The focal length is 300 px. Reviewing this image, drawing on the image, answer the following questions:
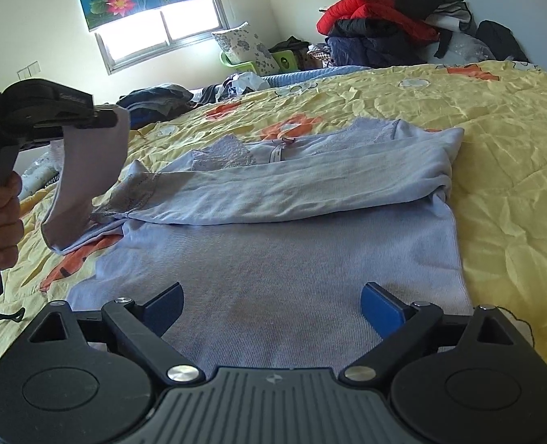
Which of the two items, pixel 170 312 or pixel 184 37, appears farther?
pixel 184 37

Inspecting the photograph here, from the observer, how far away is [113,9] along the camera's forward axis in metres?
1.600

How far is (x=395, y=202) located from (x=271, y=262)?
8.9 cm

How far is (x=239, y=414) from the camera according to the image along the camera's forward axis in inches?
1.83

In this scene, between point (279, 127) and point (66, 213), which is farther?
point (279, 127)

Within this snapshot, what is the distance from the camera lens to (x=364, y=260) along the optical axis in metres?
0.167

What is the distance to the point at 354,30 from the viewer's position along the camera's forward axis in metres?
1.262

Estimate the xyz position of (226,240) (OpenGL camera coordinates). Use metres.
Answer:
(-0.035, -0.014, -0.222)

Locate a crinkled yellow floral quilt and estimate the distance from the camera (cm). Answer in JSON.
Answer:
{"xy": [519, 171], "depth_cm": 18.8}

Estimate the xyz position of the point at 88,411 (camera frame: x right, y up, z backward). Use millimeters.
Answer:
(-34, -36, -40)

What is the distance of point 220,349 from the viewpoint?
0.473ft

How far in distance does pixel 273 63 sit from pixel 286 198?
226.0 cm

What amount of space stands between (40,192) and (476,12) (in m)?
2.301

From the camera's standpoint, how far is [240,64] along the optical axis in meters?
1.913

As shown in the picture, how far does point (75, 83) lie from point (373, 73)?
2056mm

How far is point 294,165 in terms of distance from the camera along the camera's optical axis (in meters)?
0.297

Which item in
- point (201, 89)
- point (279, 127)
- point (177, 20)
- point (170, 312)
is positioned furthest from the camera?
point (177, 20)

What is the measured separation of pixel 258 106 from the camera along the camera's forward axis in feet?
2.015
